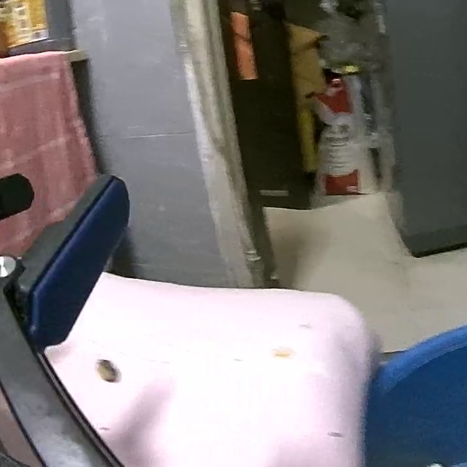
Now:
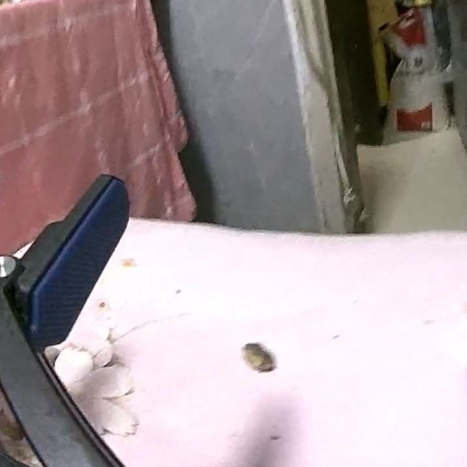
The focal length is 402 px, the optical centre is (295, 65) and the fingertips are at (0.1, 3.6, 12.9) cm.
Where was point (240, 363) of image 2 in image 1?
[96, 374]
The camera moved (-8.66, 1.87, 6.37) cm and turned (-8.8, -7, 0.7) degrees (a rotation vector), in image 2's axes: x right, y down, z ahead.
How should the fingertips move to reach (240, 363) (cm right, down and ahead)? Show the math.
Same point in image 1: (96, 374)
Lens distortion: too large to triangulate
Depth: about 19.5 cm
Right of the camera: about -3.3 cm
Down from the camera: about 18.3 cm
Offset = (right, down, depth) - fingertips = (-3.3, 18.3, 19.5) - (0.1, 3.6, 12.9) = (-3.4, 14.7, 6.6) cm
Between the fingers? no
